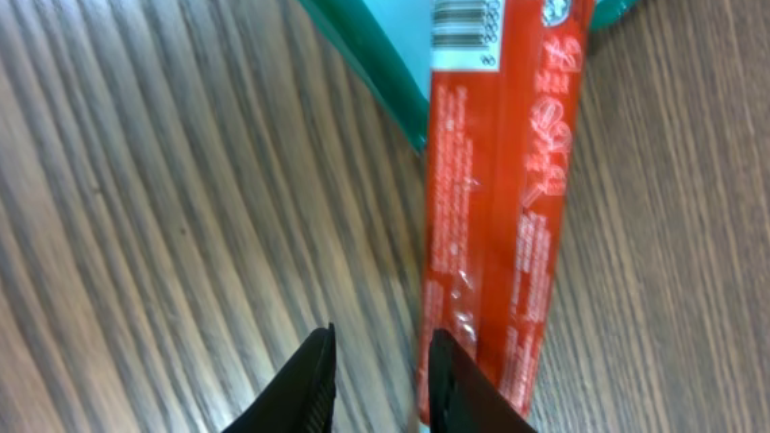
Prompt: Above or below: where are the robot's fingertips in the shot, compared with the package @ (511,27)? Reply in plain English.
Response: In the shot, the robot's fingertips are below the package @ (511,27).

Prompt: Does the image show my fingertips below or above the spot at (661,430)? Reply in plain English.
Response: In the image, the fingertips are above the spot at (661,430).

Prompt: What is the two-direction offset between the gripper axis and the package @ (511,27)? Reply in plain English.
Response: The alignment correction needed for the package @ (511,27) in gripper coordinates is 22 mm to the right and 65 mm up.

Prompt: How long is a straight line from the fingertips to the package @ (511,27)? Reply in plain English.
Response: The package @ (511,27) is located 69 mm from the end effector's fingertips.

